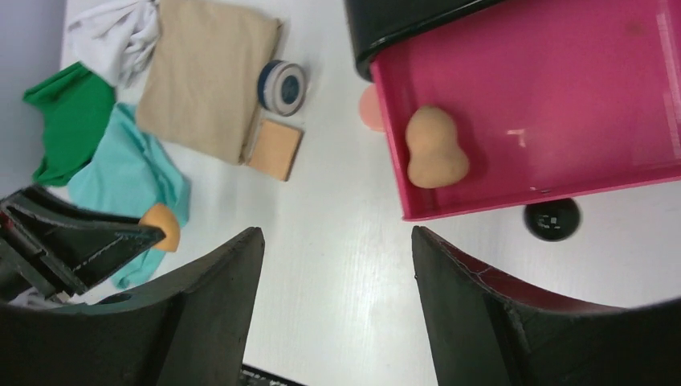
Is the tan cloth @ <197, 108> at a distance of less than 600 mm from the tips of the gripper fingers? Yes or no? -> yes
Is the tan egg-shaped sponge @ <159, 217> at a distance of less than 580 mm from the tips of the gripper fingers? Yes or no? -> yes
